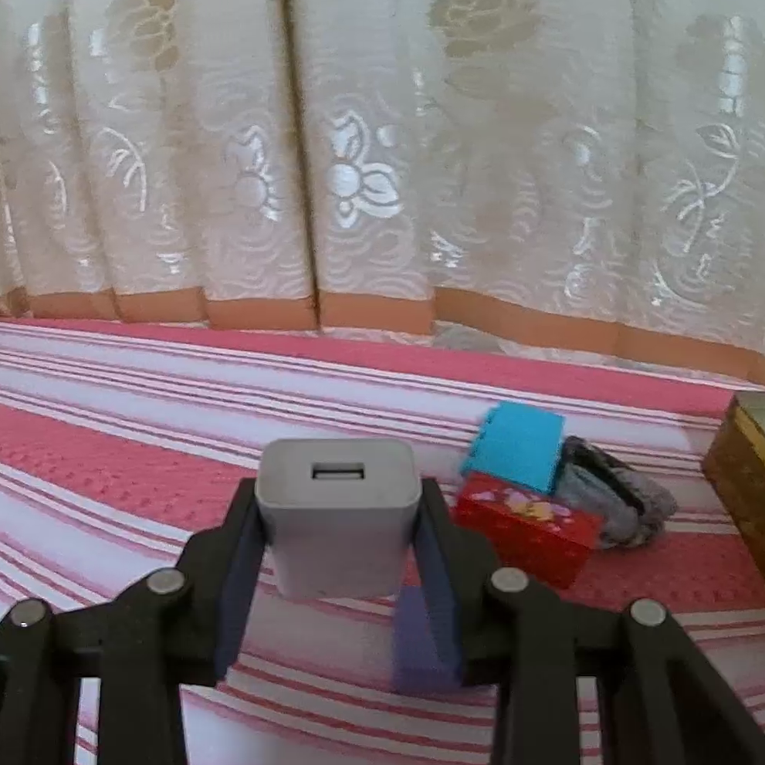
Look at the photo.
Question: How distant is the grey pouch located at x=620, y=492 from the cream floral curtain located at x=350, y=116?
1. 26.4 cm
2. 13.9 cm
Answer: 1.

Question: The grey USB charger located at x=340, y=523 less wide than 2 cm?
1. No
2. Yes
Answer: 1.

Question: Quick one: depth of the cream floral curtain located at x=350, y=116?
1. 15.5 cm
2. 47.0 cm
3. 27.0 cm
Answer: 3.

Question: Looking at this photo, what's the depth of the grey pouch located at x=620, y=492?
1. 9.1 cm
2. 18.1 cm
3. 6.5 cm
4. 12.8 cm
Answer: 2.

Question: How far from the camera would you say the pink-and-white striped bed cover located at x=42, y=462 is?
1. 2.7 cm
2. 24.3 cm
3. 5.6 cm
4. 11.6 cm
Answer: 2.

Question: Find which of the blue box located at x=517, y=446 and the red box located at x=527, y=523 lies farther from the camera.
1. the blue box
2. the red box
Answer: 1.

